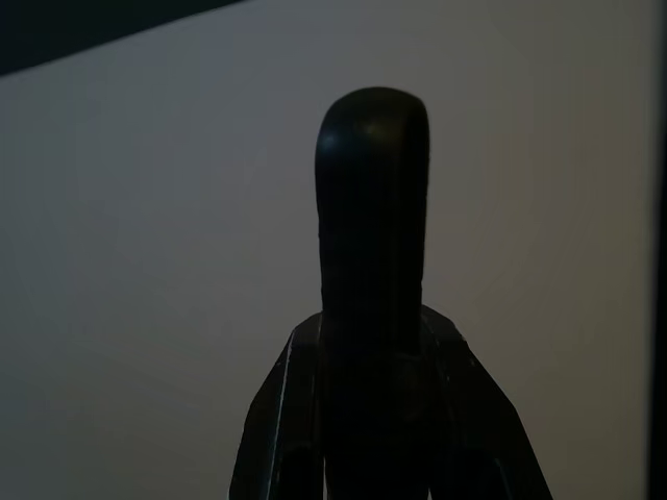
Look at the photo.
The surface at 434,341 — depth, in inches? 3.1 in.
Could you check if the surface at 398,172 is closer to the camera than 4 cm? No.
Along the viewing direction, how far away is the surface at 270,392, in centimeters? 7.1 cm.
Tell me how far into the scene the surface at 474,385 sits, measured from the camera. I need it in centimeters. 7.0 cm.
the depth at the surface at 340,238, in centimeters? 6.8 cm.
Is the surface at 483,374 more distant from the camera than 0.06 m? Yes.
